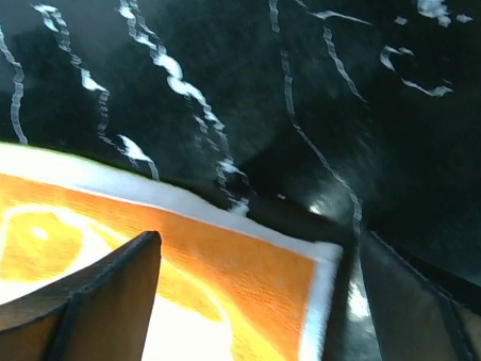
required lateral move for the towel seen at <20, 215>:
Left.
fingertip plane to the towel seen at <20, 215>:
4.2cm.
